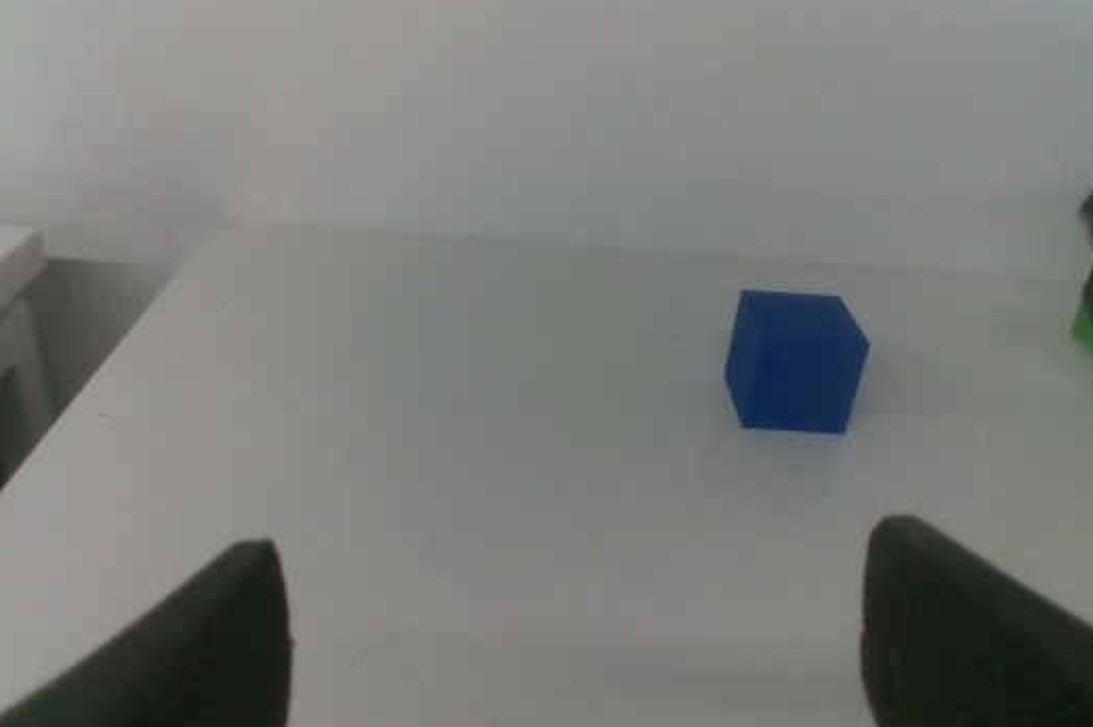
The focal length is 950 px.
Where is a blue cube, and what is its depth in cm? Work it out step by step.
Position in the image: (797, 341)
Opposite edges: (792, 430), (802, 294)
Size in pixels = √((802 − 792)² + (430 − 294)²) = 136 px
Physical size ≈ 6.7 cm
Distance = focal length × physical size ÷ size in pixels = 950 × 6.7 ÷ 136 = 46.8 cm
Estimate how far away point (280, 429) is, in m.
0.441
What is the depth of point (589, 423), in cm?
46.0
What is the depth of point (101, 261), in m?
0.669
